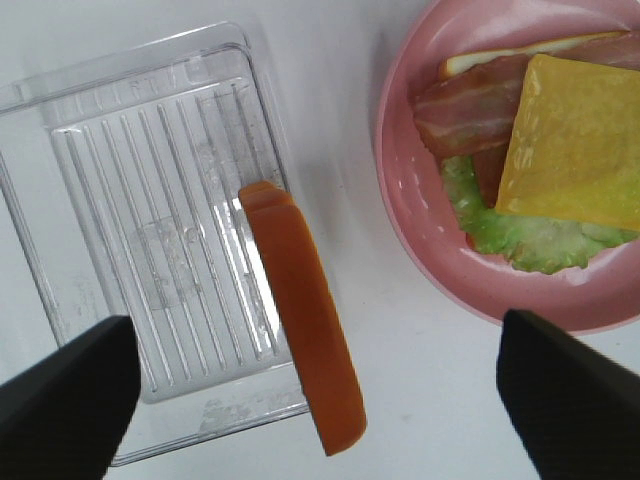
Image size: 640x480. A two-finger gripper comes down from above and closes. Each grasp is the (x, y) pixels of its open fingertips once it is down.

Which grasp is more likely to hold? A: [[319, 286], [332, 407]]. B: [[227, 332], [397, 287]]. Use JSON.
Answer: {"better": "B", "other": "too_narrow"}

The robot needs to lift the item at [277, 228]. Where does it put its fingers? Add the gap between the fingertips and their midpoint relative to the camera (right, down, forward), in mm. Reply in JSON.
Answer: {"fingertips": [[262, 328], [365, 293]], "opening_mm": 42, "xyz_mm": [-2, 36, 191]}

